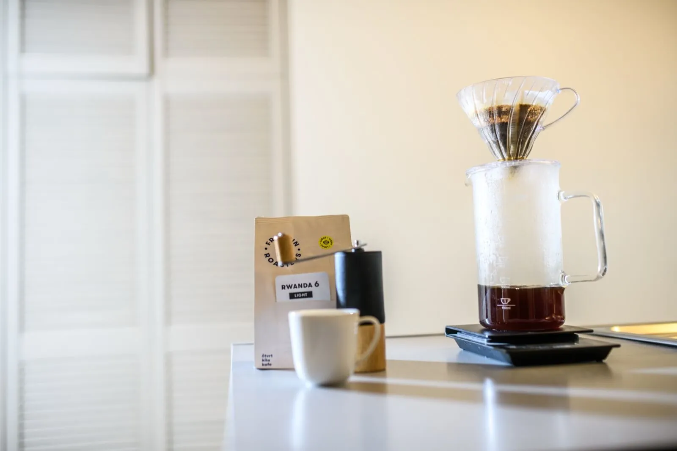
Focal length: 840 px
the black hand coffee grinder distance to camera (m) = 0.943
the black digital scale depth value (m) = 0.973
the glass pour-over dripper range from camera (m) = 1.023
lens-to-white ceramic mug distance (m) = 0.861
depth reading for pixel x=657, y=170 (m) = 1.379
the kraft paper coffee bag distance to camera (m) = 1.003
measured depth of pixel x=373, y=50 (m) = 1.354
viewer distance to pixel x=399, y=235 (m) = 1.337
